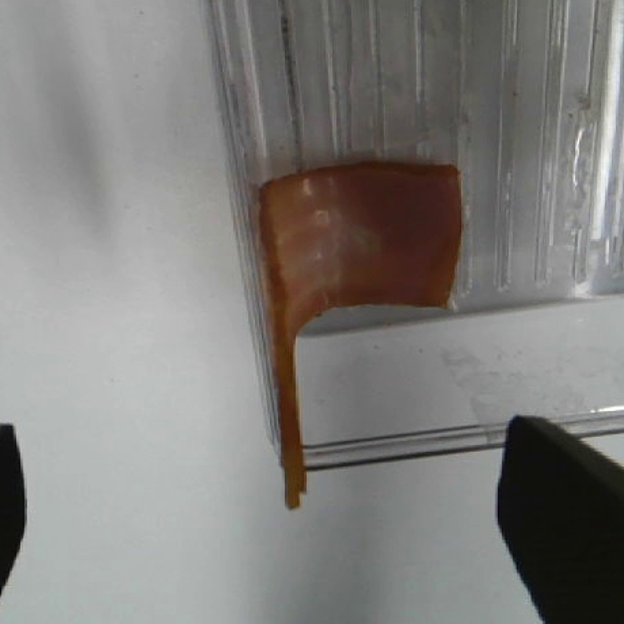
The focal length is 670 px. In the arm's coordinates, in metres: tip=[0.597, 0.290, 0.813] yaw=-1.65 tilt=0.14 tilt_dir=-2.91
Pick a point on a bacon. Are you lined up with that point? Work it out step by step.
Bacon: pixel (361, 234)
Going straight down, the gripper lands at: (245, 265)
Gap right in the image ≈ 0.031 m
Gap up in the image ≈ 0.013 m
Image right, in the arm's axes = (cos(yaw), sin(yaw)) = (cos(-1.65), sin(-1.65)) = (-0.079, -0.997)
Image up, in the arm's axes = (-sin(yaw), cos(yaw)) = (0.997, -0.079)
Move = gap right × image right + gap up × image up = 0.031 × (-0.079, -0.997) + 0.013 × (0.997, -0.079) = (0.011, -0.032) m
Goal = tip + move = (0.597, 0.290) + (0.011, -0.032) = (0.608, 0.258) m
Length of the move = √(0.011² + (-0.032)²) = 0.034 m
Lined up (within 0.02 m)? 0.034 ≥ 0.02, so no
